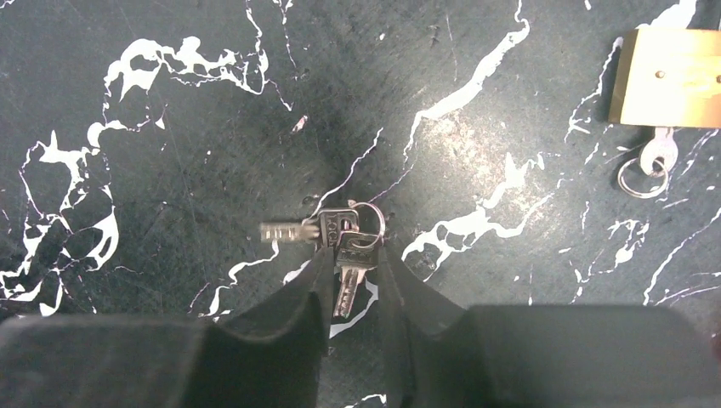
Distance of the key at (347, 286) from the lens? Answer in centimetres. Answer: 15.5 centimetres
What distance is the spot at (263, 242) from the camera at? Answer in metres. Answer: 0.155 metres
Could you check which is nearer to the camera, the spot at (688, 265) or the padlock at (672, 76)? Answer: The padlock at (672, 76)
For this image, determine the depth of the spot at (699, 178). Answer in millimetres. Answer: 139 millimetres
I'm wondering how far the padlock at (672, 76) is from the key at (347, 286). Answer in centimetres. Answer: 13.7 centimetres
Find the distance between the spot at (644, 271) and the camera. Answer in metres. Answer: 0.149 metres
